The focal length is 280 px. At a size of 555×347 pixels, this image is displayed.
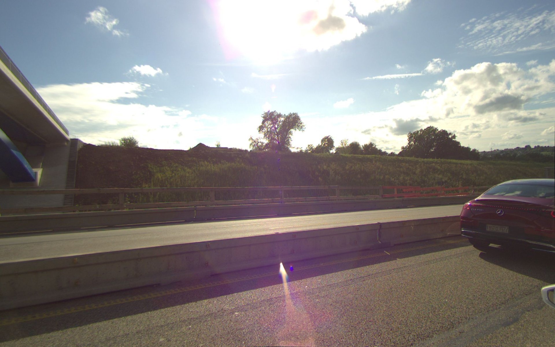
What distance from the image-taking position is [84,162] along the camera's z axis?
3866cm

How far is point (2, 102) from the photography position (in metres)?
22.1

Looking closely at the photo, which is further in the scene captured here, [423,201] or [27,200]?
[27,200]

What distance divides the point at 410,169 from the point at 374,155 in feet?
31.2

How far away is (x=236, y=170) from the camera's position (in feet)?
157

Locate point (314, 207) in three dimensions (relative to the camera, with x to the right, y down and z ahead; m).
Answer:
(1.68, 1.47, 13.81)

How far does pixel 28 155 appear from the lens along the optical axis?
36659 mm

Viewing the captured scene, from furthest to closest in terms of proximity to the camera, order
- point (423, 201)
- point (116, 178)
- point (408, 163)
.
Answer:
point (408, 163) → point (116, 178) → point (423, 201)

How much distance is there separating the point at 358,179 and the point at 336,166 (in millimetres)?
5262

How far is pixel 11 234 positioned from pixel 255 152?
4775 cm

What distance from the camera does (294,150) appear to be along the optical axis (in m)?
61.6

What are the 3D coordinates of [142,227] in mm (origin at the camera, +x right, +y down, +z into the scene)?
(-4280, 1551, 8901)

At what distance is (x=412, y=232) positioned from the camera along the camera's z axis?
21.8ft

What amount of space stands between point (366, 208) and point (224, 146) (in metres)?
43.9

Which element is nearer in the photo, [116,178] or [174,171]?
[116,178]

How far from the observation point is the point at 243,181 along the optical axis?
45.8 meters

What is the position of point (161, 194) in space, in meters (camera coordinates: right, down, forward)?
(-15.48, 2.38, 37.38)

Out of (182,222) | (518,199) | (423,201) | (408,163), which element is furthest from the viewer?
(408,163)

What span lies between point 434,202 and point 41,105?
3453 centimetres

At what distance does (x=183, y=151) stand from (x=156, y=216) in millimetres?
40913

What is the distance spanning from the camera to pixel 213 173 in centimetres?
4533

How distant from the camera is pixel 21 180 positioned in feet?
106

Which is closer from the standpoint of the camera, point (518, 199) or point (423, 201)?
point (518, 199)
